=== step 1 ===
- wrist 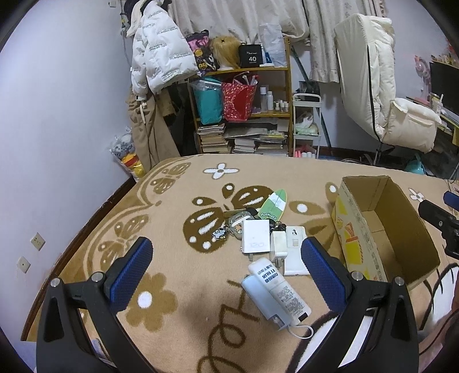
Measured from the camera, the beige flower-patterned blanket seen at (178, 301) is twenty-six centimetres away.
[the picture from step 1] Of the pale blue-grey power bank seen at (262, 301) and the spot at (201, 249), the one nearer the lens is the pale blue-grey power bank seen at (262, 301).
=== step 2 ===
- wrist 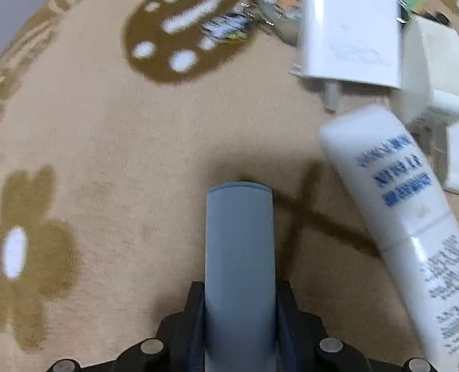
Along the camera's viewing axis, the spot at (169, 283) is fourteen centimetres out.
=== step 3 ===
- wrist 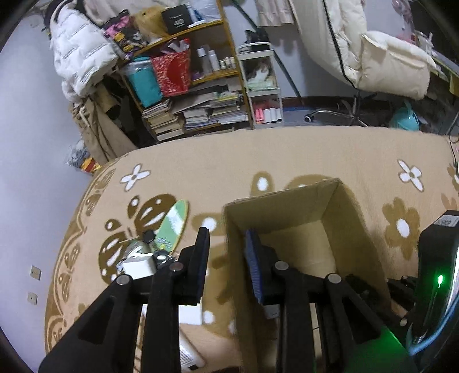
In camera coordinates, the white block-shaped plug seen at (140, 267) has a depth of twenty-four centimetres.
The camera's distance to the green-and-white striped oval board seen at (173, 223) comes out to thirty-two centimetres.
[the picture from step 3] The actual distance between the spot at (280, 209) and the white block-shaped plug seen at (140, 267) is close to twenty-three centimetres.
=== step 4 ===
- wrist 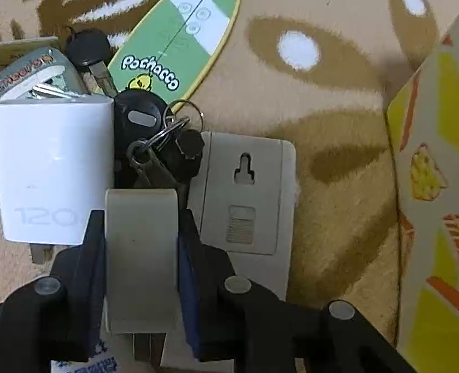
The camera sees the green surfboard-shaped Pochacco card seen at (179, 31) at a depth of eighteen centimetres.
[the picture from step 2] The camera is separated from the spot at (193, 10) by nineteen centimetres.
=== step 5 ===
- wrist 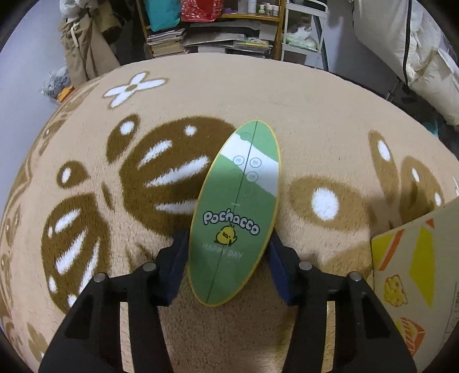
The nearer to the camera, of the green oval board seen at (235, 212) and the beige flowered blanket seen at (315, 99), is the green oval board.
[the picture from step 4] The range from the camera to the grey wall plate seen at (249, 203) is fifteen centimetres.
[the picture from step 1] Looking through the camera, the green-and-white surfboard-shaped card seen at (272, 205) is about forty-one centimetres away.
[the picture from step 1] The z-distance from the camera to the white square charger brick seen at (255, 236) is thirty-two centimetres.
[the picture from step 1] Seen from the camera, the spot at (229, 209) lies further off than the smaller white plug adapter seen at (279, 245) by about fourteen centimetres.
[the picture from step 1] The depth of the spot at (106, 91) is ninety-seven centimetres.
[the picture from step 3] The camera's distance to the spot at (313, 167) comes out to thirty-three centimetres.
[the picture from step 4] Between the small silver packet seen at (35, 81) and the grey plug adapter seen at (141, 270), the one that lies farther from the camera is the small silver packet.
